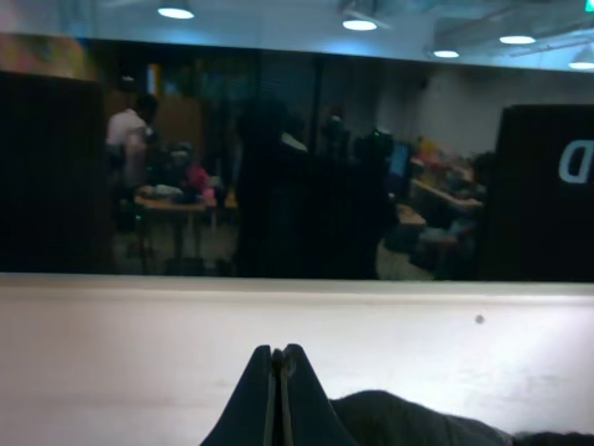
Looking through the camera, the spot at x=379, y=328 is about 81.0 cm away.
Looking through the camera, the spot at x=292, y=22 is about 68.7 cm away.
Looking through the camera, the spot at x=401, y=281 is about 83.9 cm away.
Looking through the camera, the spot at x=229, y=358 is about 79.7 cm away.
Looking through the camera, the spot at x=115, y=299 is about 73.7 cm away.
